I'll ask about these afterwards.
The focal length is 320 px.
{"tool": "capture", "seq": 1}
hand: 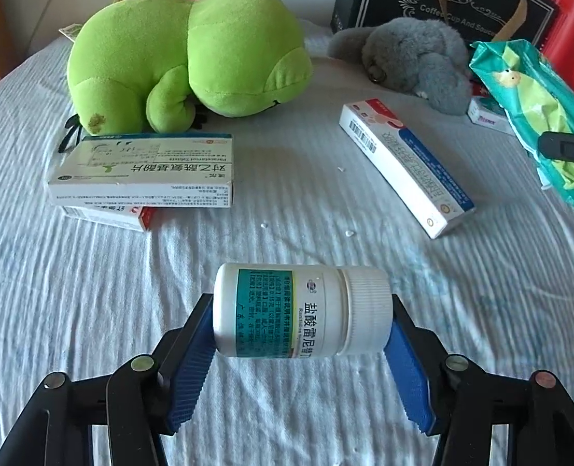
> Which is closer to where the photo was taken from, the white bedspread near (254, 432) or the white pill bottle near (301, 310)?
the white pill bottle
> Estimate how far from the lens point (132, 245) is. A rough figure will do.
about 192 mm
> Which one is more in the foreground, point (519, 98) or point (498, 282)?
point (519, 98)
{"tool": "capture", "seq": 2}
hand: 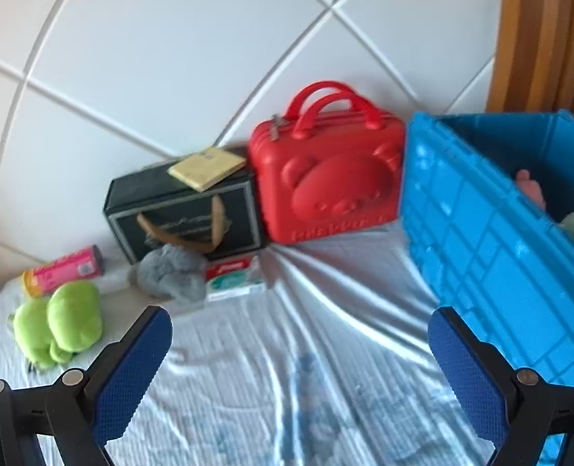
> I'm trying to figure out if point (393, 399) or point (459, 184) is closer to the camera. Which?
point (459, 184)
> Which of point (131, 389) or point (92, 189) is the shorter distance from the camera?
point (131, 389)
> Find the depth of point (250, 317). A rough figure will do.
about 543 mm
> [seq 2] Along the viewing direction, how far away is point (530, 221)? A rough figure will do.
about 242 mm
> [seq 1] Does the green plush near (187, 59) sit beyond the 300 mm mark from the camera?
no
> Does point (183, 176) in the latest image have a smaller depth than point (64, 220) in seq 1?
no
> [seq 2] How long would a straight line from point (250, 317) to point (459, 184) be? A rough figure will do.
about 395 mm
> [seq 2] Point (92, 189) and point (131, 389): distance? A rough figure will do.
about 644 mm
